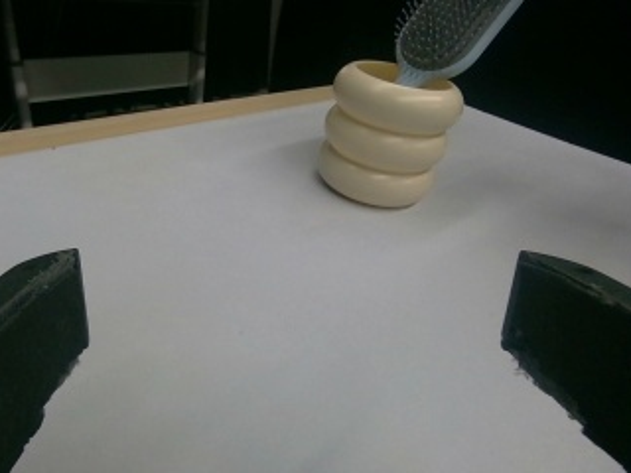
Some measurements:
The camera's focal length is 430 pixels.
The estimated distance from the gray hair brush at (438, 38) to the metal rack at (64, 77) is 1574 mm.
